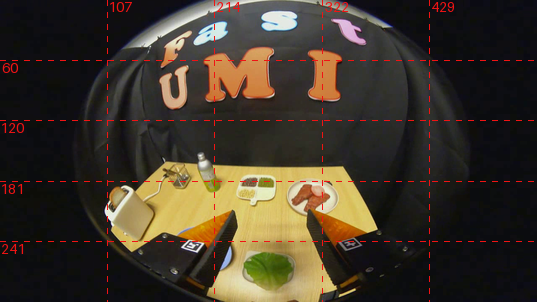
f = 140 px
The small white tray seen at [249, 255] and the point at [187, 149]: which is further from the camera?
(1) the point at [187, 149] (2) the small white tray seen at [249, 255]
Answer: (1) the point at [187, 149]
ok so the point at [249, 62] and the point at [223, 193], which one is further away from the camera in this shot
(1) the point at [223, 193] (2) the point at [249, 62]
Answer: (1) the point at [223, 193]
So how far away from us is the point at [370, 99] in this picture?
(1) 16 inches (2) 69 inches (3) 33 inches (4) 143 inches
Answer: (1) 16 inches
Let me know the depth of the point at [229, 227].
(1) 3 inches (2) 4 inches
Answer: (2) 4 inches
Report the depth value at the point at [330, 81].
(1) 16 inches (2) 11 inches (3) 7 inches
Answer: (1) 16 inches
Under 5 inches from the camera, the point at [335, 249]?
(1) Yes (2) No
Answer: (1) Yes
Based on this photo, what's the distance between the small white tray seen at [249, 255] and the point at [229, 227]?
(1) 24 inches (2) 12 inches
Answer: (2) 12 inches
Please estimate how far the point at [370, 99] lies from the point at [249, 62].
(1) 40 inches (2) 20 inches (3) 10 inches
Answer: (2) 20 inches
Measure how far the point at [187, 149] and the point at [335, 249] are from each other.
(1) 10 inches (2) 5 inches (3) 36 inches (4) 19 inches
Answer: (3) 36 inches
